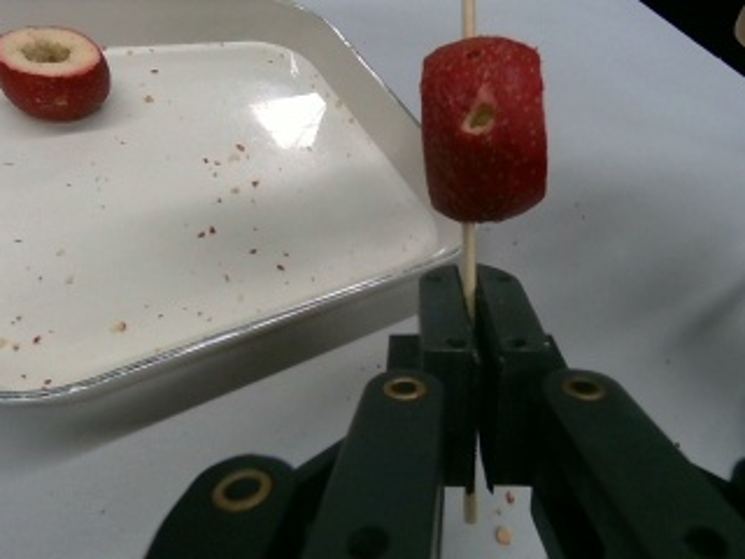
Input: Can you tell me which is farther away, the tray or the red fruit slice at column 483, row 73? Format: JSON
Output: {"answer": "tray"}
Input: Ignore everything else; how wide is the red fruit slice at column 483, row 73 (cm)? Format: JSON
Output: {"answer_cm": 1.9}
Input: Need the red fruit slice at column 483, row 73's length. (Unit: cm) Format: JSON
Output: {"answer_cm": 2.8}
